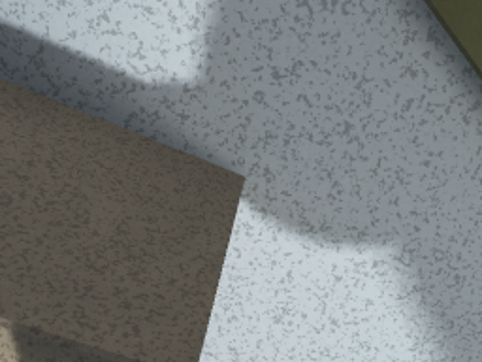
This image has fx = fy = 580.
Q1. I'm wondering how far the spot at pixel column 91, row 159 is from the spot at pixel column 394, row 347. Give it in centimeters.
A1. 11.1 centimeters or so.

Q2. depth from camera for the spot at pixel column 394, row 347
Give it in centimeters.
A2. 18.3 centimeters.

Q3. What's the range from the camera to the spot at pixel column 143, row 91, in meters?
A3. Around 0.158 meters.

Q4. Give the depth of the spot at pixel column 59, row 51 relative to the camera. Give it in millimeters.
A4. 157 millimeters from the camera.

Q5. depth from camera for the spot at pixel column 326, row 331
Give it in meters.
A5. It's about 0.183 meters away.

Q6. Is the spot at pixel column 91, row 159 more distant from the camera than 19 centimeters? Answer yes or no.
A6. No.

